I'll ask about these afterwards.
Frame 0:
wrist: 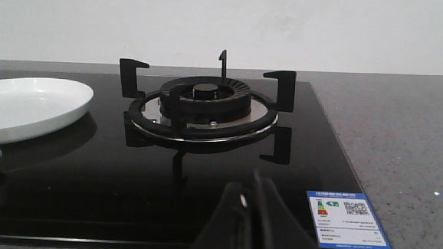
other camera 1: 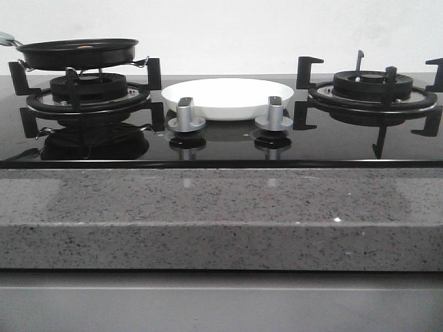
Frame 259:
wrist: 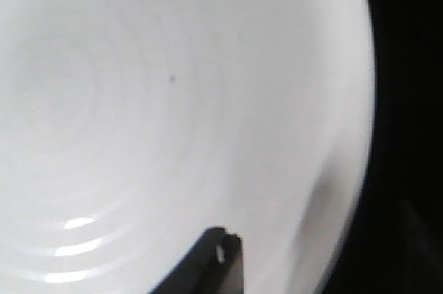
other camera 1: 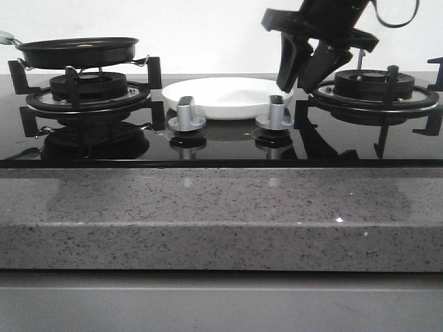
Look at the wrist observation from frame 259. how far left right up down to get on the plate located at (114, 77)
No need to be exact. Shift it 6 cm left and 3 cm up.
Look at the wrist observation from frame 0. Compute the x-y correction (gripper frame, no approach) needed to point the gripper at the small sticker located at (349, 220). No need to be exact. Shift it 7 cm right and 10 cm down.
